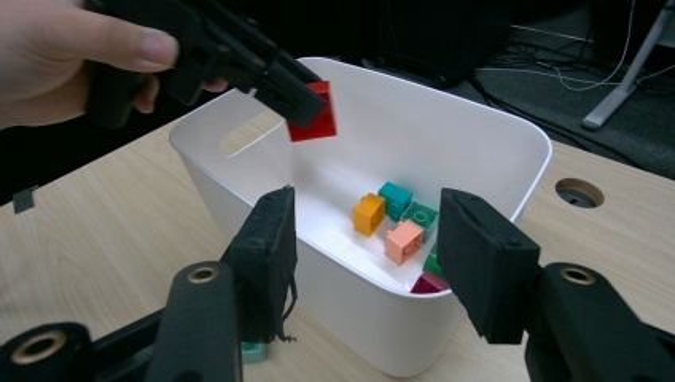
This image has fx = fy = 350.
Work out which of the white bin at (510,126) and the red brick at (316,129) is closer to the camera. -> The red brick sits closer.
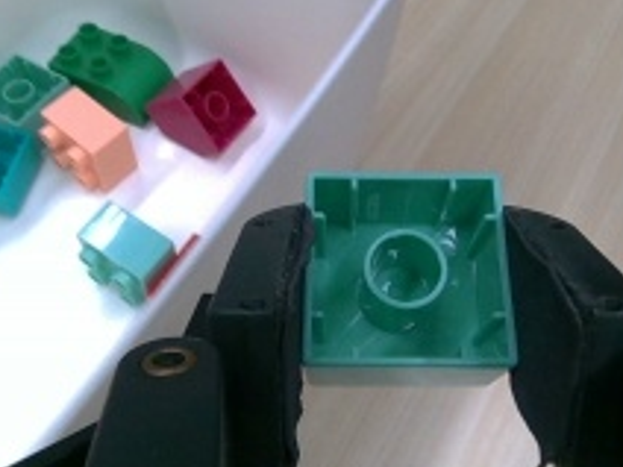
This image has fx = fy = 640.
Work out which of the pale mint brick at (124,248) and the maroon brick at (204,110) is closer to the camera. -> The pale mint brick sits closer.
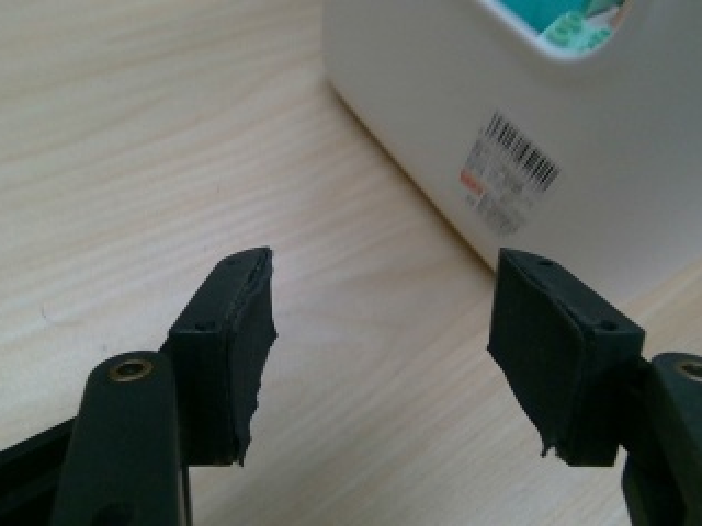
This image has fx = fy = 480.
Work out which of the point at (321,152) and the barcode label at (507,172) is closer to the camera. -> The barcode label at (507,172) sits closer.
